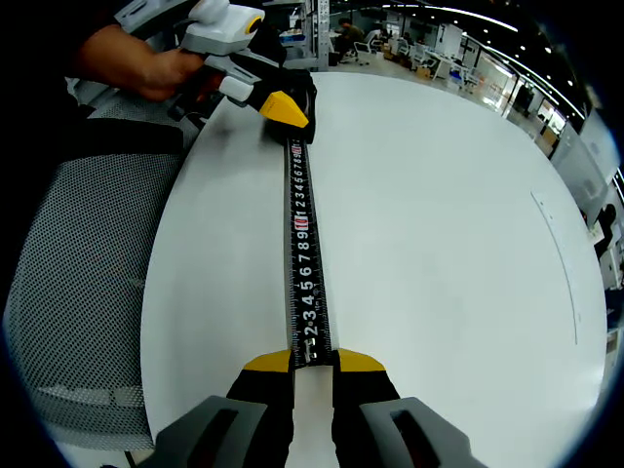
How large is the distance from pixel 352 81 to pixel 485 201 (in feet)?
1.249

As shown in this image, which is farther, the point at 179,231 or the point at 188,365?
the point at 179,231

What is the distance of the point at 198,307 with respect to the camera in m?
0.138

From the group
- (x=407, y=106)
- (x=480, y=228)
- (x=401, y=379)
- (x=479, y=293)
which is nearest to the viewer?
(x=401, y=379)

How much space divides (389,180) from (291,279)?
0.455ft

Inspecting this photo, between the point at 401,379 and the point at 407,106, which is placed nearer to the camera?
the point at 401,379

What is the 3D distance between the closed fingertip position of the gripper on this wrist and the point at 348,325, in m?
0.022

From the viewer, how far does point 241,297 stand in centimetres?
14.2

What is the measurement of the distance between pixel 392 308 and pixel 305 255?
0.240 ft

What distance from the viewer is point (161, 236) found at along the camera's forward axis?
0.168 metres

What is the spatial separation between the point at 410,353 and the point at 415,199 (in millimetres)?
138

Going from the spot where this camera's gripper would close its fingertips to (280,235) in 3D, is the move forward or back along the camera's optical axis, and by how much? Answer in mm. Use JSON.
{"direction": "forward", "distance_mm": 39}

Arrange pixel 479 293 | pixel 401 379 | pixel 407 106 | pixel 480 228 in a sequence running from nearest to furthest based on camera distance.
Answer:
pixel 401 379, pixel 479 293, pixel 480 228, pixel 407 106

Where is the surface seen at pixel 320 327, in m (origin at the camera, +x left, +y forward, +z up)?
(-0.003, 0.115, -0.047)

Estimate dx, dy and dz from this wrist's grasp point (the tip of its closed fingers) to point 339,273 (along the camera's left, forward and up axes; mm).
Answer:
(-14, 24, 43)

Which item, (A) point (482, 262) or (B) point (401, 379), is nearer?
(B) point (401, 379)

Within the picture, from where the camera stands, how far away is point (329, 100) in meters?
0.277

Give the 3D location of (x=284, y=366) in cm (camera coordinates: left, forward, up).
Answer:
(1.4, 8.3, -5.5)

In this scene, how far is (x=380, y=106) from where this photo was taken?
0.875 ft

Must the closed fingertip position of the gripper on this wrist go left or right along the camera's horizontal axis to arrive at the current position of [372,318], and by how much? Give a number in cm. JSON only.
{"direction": "right", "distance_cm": 3.7}

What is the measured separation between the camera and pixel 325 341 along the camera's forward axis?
0.111 meters

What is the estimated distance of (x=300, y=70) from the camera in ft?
0.606

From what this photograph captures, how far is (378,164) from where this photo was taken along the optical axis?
20.0 cm

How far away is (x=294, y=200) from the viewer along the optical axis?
0.166 metres

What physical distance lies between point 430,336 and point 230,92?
0.291 meters

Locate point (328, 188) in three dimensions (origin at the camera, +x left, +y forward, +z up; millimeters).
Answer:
(-12, 185, 54)

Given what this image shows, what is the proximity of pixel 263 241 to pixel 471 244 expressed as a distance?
0.630ft
